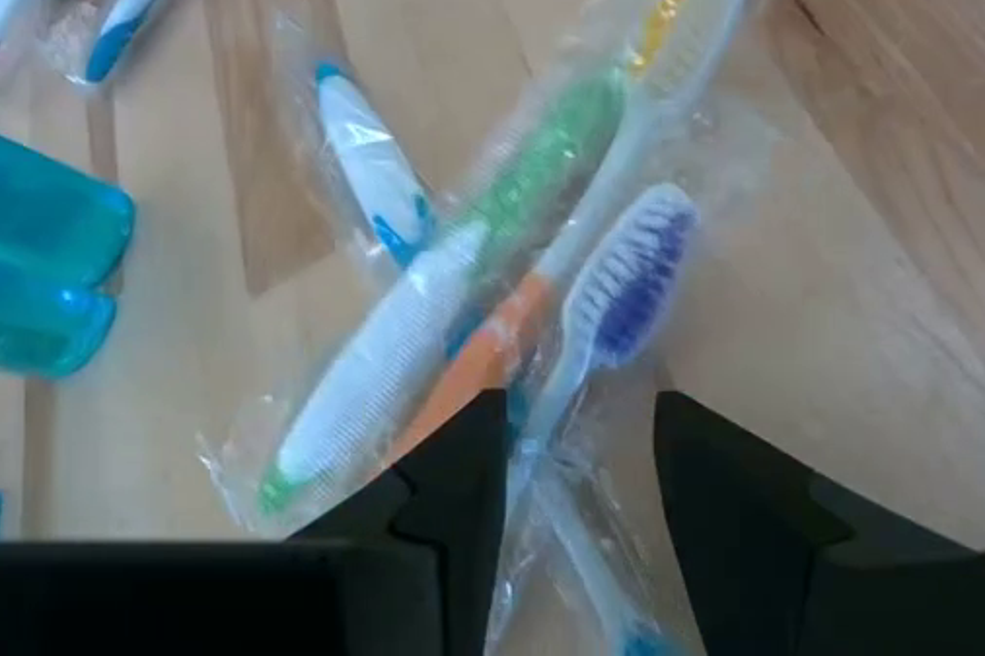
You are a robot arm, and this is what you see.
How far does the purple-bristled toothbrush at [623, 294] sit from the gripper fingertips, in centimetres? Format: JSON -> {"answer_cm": 2}
